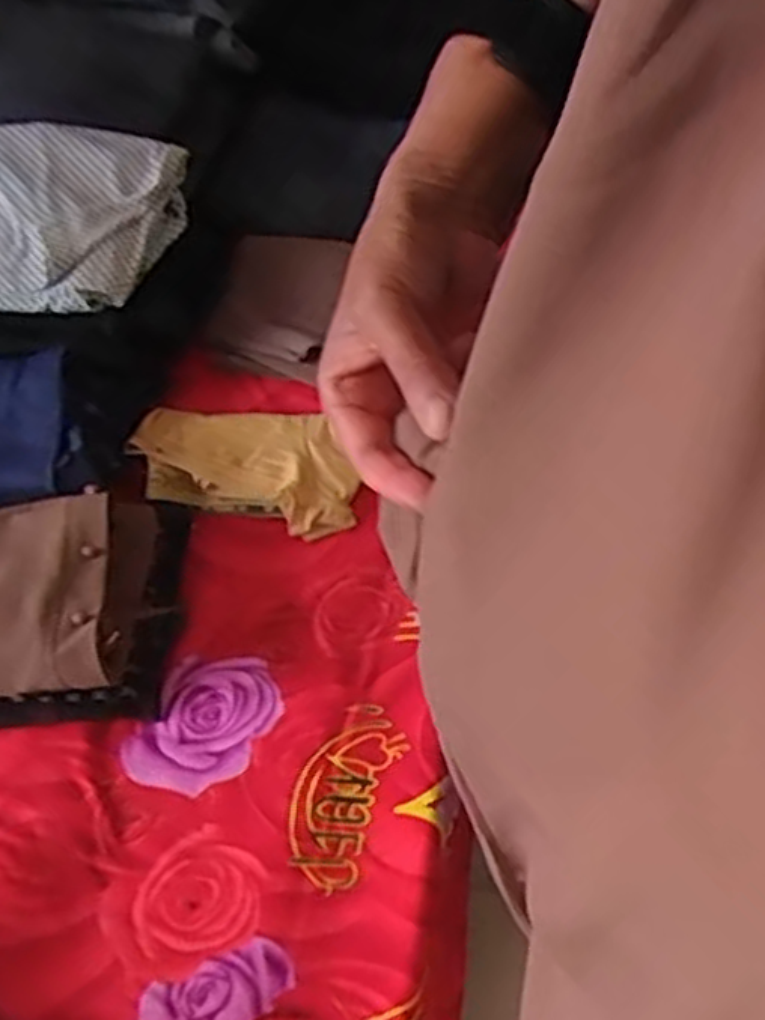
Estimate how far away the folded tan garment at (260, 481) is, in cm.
97.1
